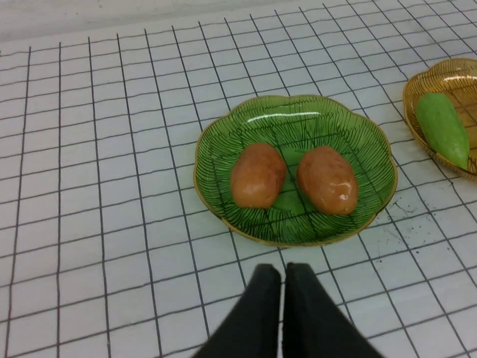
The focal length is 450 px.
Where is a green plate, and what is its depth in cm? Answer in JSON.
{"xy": [299, 123], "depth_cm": 61.6}
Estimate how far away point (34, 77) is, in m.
0.70
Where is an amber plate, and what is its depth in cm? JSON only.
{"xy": [458, 77], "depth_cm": 67.8}
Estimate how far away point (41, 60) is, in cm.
72.8
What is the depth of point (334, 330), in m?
0.08
